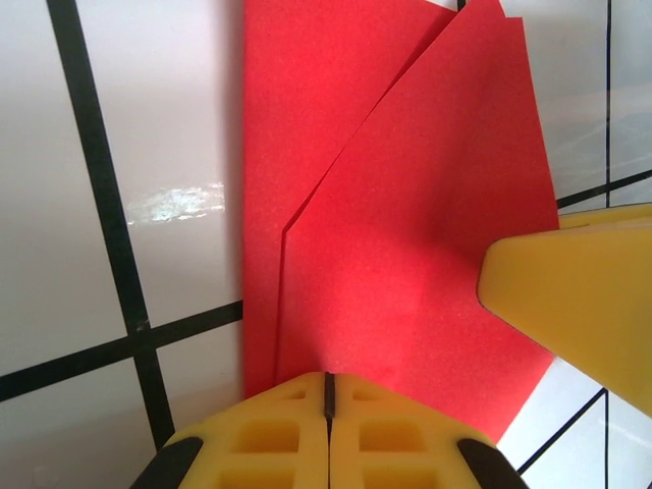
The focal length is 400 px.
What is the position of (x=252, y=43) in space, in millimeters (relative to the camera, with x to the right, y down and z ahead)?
(-14, -40, 78)

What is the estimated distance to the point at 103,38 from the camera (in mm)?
65

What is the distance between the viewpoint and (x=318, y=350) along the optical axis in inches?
3.55

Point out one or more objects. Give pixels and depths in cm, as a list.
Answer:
- flat layered paper (408,223): 10.0 cm

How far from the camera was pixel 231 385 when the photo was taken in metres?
0.083

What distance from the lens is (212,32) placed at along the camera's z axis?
0.245 ft

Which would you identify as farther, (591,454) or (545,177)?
(591,454)

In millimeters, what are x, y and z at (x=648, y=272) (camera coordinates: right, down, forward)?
(53, 4, 65)

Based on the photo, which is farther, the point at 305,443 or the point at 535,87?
the point at 535,87

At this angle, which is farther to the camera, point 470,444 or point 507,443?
point 507,443

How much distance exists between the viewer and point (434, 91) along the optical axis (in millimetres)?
101

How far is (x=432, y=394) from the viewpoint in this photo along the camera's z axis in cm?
11.0

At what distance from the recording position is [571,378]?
0.177m

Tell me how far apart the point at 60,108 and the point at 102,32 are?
0.014m

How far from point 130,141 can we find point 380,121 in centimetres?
5.4

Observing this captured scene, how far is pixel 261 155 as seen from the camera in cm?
8.0

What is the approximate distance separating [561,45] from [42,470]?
192 millimetres

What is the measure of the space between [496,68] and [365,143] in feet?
0.171
